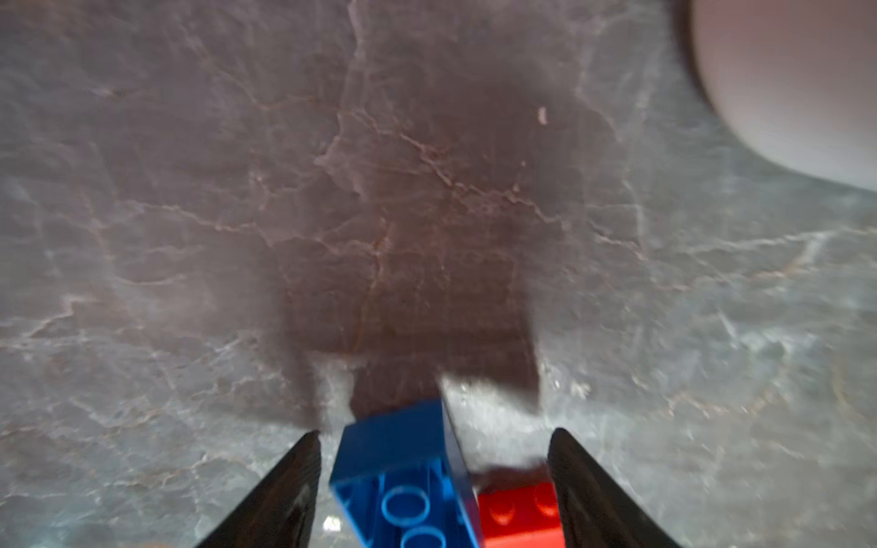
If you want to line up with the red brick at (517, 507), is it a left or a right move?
right
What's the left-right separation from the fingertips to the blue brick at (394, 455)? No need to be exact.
1 centimeter to the left
